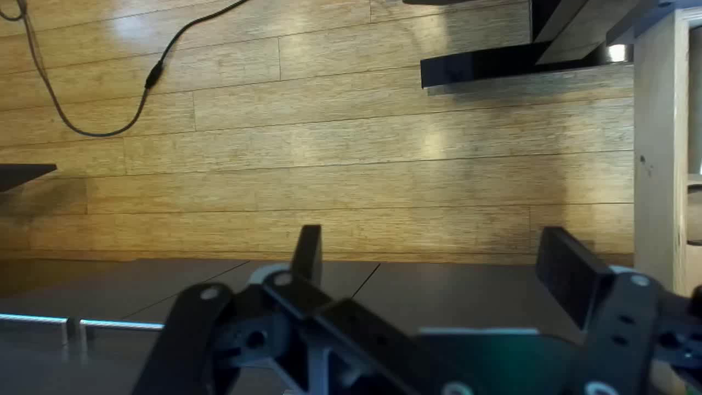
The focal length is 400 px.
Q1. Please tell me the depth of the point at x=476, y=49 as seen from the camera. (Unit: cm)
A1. Roughly 118.6 cm.

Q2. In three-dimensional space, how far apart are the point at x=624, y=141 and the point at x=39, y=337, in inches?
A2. Roughly 59.7 in in a straight line.

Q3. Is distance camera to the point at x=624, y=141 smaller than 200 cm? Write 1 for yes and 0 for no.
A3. 1

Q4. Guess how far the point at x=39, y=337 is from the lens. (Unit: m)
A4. The depth is 0.850 m.

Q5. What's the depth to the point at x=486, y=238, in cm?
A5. Approximately 123.1 cm.

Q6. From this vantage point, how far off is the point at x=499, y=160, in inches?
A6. It's about 47.6 in away.

